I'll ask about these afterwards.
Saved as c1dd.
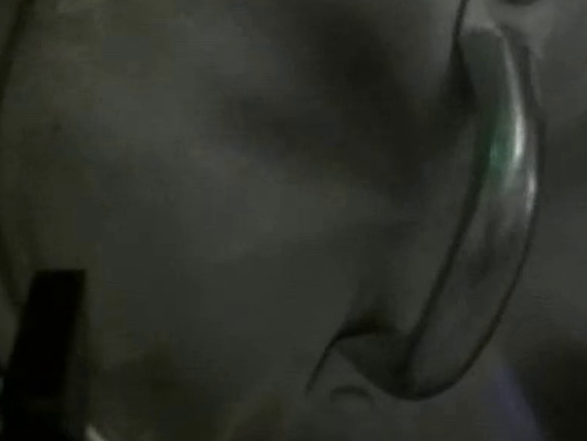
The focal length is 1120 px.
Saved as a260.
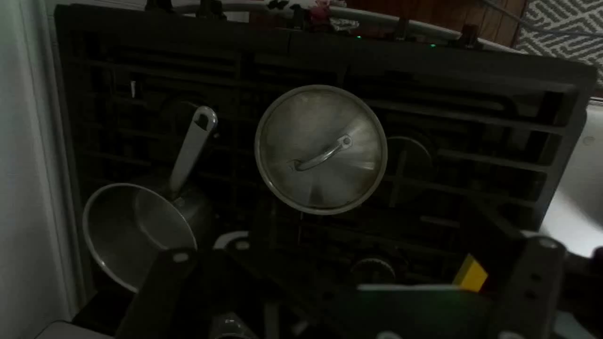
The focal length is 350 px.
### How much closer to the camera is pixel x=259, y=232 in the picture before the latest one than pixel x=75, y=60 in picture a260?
31.2 centimetres

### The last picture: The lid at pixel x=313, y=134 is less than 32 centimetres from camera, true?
no

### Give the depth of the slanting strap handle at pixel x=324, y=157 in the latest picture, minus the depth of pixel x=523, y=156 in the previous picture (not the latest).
27.3 centimetres

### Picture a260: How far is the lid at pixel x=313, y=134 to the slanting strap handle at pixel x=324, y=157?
4.7 centimetres

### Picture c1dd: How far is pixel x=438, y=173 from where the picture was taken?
22.8 centimetres

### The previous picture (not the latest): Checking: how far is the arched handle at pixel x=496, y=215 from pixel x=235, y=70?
6.4 centimetres

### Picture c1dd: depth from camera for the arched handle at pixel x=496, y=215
19.5 centimetres

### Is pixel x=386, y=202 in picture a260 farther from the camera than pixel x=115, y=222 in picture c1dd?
yes

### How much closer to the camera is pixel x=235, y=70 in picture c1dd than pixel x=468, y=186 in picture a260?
26.4 centimetres

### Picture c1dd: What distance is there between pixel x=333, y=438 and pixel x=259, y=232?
5.5 centimetres

